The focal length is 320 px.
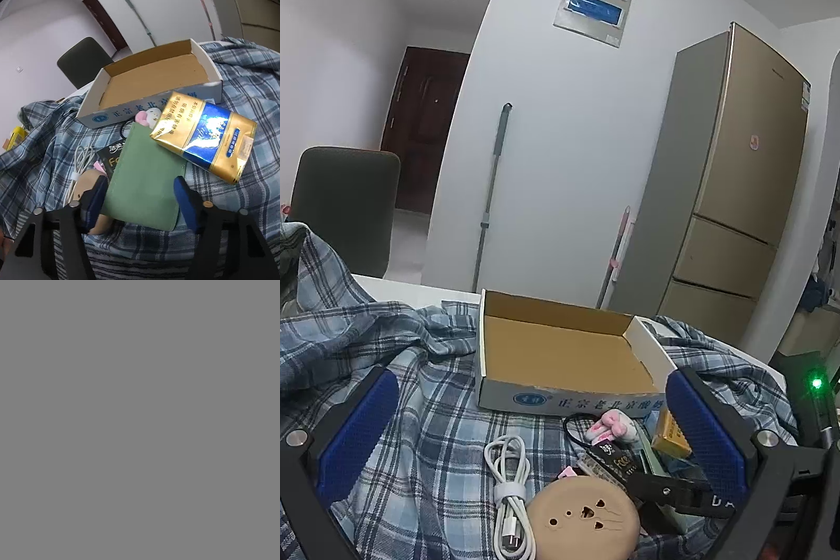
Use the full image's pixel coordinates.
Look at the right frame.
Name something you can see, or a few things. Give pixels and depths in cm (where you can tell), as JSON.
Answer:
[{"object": "box", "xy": [564, 356], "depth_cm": 41.4}, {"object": "white cable", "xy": [510, 493]}, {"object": "tan cushion", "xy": [583, 524], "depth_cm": 17.2}]

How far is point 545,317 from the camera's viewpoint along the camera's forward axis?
18.44 inches

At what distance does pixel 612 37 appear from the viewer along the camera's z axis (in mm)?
1208

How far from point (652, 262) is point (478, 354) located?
45.21 inches

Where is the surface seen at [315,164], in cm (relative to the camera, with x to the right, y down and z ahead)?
(-71.2, -34.4, 69.9)

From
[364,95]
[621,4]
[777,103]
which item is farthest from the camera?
[364,95]

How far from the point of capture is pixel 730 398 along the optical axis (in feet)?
1.365

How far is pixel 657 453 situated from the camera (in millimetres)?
285

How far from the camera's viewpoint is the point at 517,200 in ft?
4.678

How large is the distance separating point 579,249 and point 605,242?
0.138 meters

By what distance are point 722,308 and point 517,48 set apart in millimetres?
1454

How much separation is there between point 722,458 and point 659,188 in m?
1.439

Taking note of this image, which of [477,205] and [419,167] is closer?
[477,205]

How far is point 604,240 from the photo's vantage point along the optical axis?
62.14 inches

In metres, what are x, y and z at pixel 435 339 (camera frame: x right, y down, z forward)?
(-0.143, 0.069, 0.347)

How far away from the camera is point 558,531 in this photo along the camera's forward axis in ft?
0.544

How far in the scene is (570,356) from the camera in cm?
41.8

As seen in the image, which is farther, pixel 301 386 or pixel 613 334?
pixel 613 334
